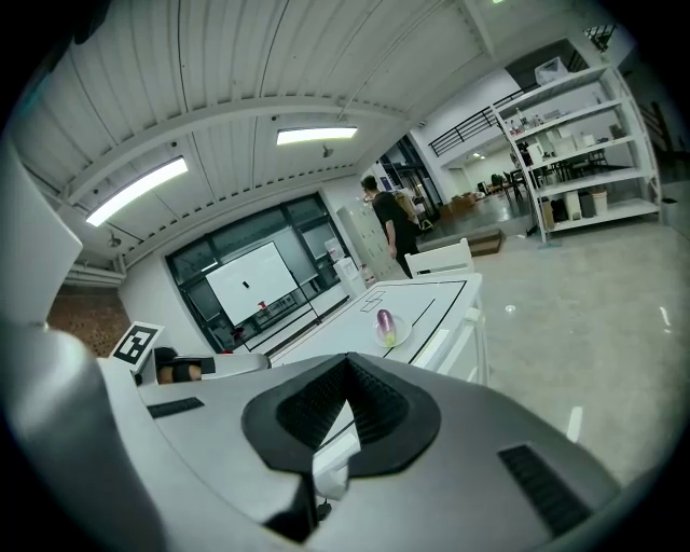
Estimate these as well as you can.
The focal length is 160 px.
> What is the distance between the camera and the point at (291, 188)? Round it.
Approx. 3.0 m.
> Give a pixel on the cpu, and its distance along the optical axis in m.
Not in frame.
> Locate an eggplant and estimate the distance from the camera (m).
(385, 322), 0.4 m
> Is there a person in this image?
Yes.
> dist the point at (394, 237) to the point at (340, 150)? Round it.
Approx. 2.5 m.
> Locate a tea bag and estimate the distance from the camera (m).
Not found.
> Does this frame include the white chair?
Yes.
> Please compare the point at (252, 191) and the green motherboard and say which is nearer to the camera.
Not in frame.
